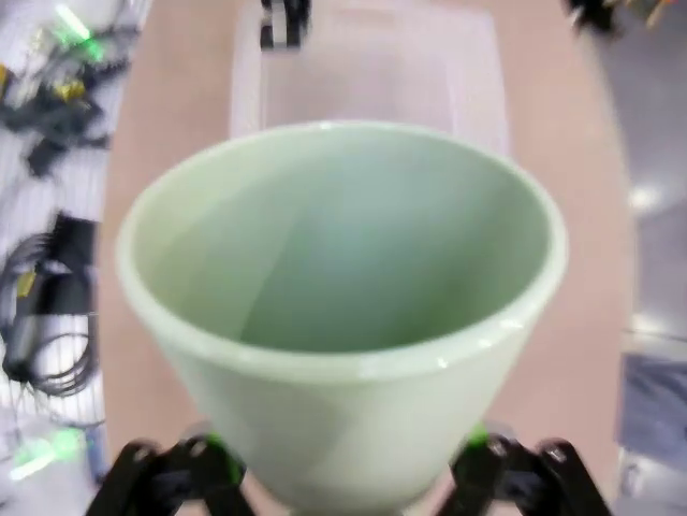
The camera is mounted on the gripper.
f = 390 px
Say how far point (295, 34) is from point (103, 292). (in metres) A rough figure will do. 0.29m
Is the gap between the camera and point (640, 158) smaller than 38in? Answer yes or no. no
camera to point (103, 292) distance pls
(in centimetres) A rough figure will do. 33cm
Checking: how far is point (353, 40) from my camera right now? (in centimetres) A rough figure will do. 38cm
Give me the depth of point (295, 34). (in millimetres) 240mm
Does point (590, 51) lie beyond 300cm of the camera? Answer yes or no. no
